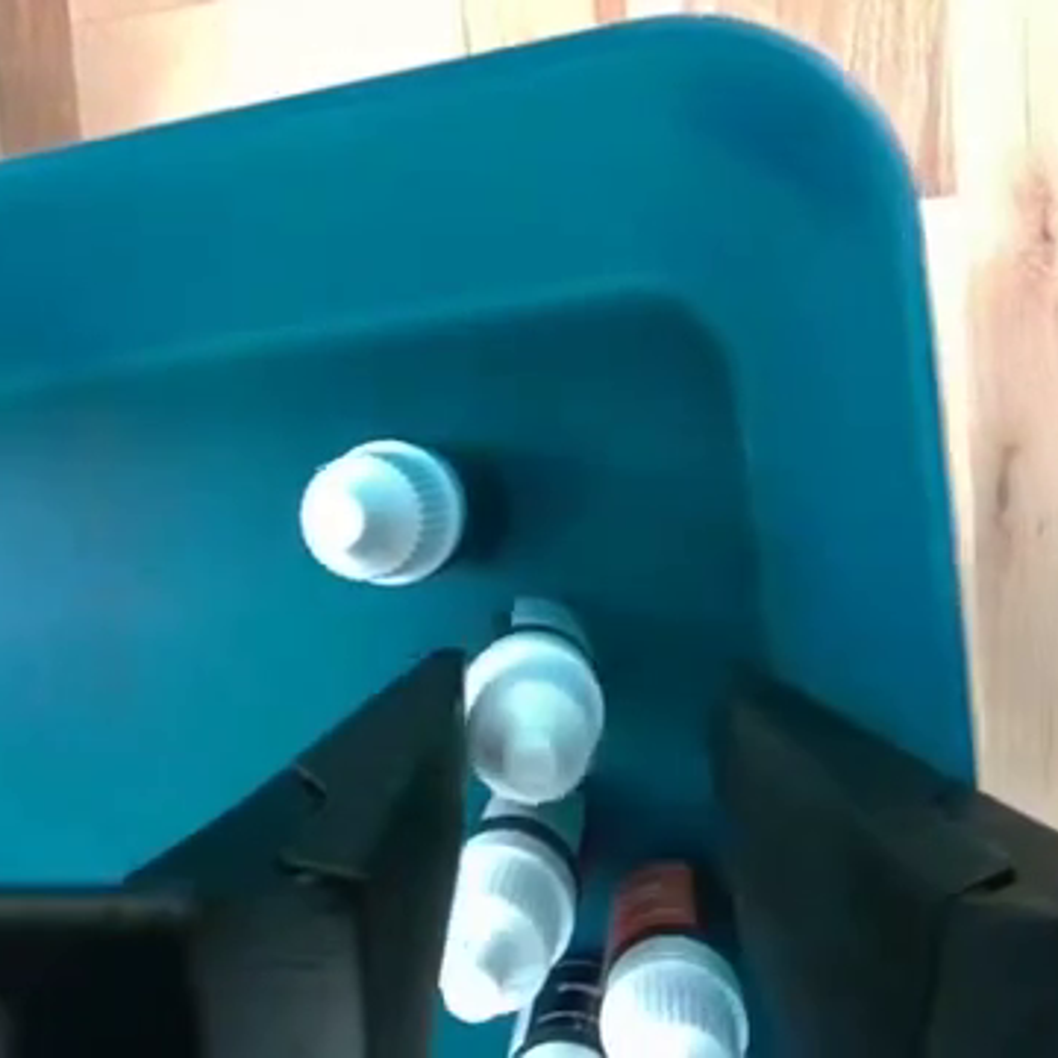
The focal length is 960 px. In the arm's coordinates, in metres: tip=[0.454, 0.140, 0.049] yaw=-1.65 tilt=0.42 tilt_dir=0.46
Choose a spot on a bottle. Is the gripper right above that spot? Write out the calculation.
Bottle: pixel (518, 886)
Spot straight below the gripper: (610, 705)
Offset right in the image ~ -0.010 m
Offset up in the image ~ -0.021 m
Image right, in the arm's axes = (cos(yaw), sin(yaw)) = (cos(-1.65), sin(-1.65)) = (-0.079, -0.997)
Image up, in the arm's axes = (-sin(yaw), cos(yaw)) = (0.997, -0.079)
Move = offset right * image right + offset up * image up = -0.010 * (-0.079, -0.997) + (-0.021) * (0.997, -0.079) = (-0.020, 0.012) m
Goal = tip + move = (0.454, 0.140) + (-0.020, 0.012) = (0.434, 0.152) m
Length of the move = sqrt((-0.020)**2 + 0.012**2) = 0.023 m
Lined up (within 0.02 m)? 0.023 >= 0.02, so no
